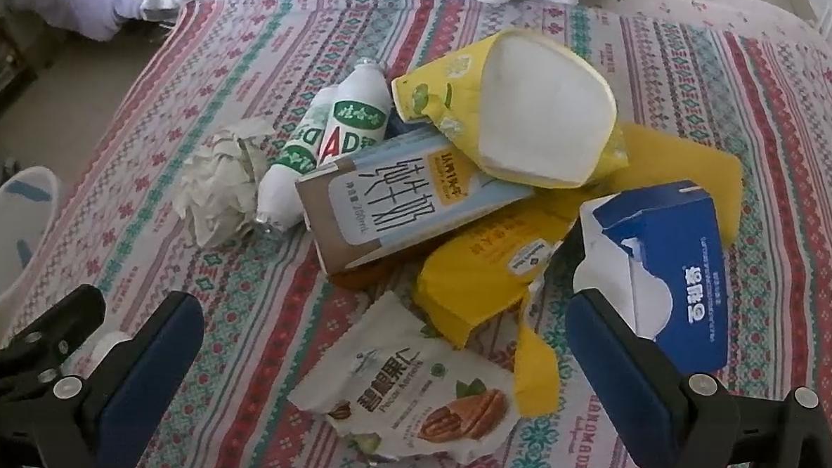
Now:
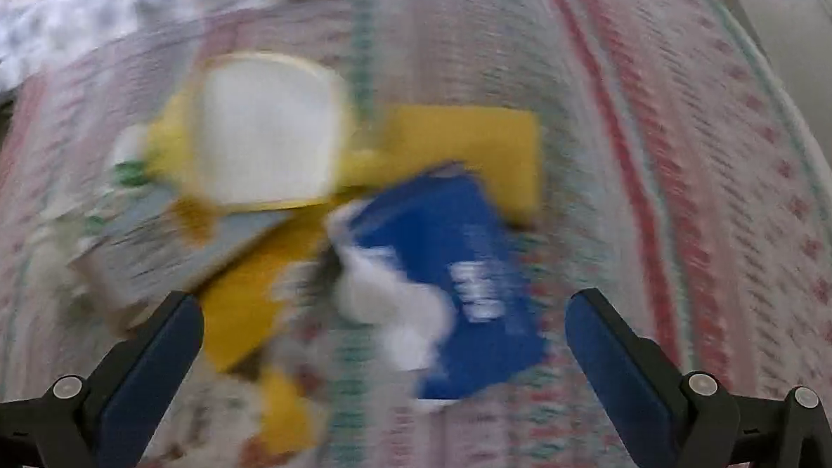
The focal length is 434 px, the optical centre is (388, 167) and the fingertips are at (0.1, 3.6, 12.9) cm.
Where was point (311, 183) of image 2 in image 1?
[577, 168]
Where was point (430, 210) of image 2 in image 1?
[675, 217]
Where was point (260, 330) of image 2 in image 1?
[505, 296]
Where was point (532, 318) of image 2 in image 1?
[726, 330]
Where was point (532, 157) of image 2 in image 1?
[737, 194]
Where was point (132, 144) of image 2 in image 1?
[362, 86]
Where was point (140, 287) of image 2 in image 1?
[380, 227]
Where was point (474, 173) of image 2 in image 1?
[709, 194]
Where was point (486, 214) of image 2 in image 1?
[717, 231]
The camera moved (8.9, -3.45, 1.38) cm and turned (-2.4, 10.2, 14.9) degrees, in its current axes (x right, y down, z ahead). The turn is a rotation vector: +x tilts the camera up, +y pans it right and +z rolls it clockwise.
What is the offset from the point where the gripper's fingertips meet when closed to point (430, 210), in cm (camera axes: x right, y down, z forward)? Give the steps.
In image 1: (675, 217)
Lens distortion: too large to triangulate
Depth: about 18.6 cm
Right of the camera = (x - centre x) * depth / focal length = (430 - 388) * 18.6 / 434 = 1.8 cm
Down from the camera = (y - centre y) * depth / focal length = (210 - 167) * 18.6 / 434 = 1.8 cm
Offset = (right, down, depth) - fingertips = (1.8, 1.8, 18.6) - (0.1, 3.6, 12.9) = (1.7, -1.8, 5.7) cm
Between the fingers? no
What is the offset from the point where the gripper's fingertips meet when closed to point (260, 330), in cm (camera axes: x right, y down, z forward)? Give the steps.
In image 1: (505, 296)
Lens distortion: too large to triangulate
Depth: about 18.2 cm
Right of the camera: about -5.8 cm
Down from the camera: about 7.4 cm
Offset = (right, down, depth) - fingertips = (-5.8, 7.4, 18.2) - (0.1, 3.6, 12.9) = (-5.9, 3.8, 5.3) cm
Between the fingers? no
